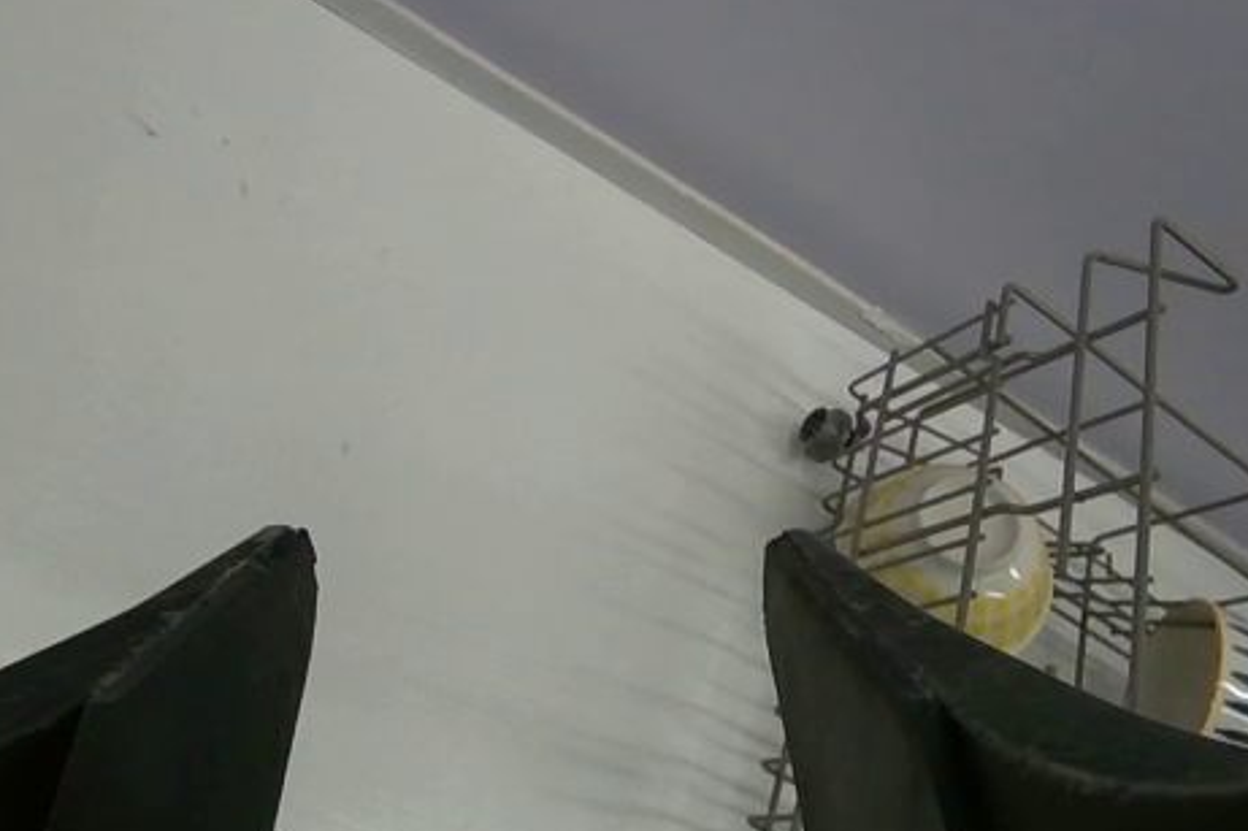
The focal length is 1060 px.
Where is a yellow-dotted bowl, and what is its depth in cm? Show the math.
Pixel: (921, 499)
Endpoints: (873, 490), (1050, 601)
Size in pixels = sqrt((1050 - 873)**2 + (601 - 490)**2) = 209 px
Actual size ~ 10.9 cm
Depth = focal length * actual size / size in pixels = 1060 * 10.9 / 209 = 55.3 cm
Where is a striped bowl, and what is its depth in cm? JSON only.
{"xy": [1206, 672], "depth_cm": 57.6}
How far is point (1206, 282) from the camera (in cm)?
60.1
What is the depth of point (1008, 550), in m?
0.55
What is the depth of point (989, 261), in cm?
68.7
